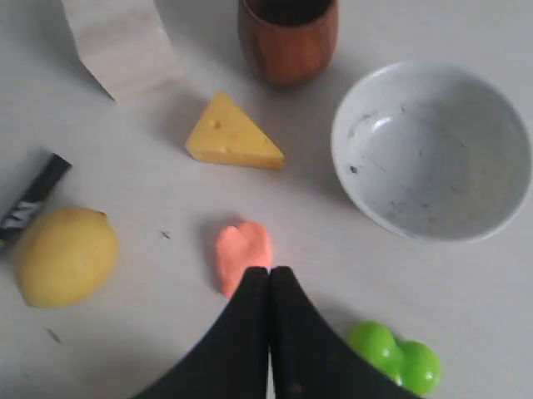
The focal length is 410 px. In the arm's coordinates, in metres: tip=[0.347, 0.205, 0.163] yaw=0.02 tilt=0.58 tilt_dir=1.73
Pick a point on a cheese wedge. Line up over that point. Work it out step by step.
Cheese wedge: pixel (225, 136)
Where the gripper would land: (284, 284)
Error right in the image ≈ -0.045 m
Error up in the image ≈ 0.106 m
Image right, in the arm's axes = (cos(yaw), sin(yaw)) = (cos(0.02), sin(0.02)) = (1.000, 0.020)
Image up, in the arm's axes = (-sin(yaw), cos(yaw)) = (-0.020, 1.000)
Move = error right × image right + error up × image up = -0.045 × (1.000, 0.020) + 0.106 × (-0.020, 1.000) = (-0.047, 0.105) m
Goal = tip + move = (0.347, 0.205) + (-0.047, 0.105) = (0.300, 0.310) m
Distance to move = √((-0.047)² + 0.105²) = 0.115 m
Lined up to begin with (within 0.02 m)? 0.115 ≥ 0.02, so no
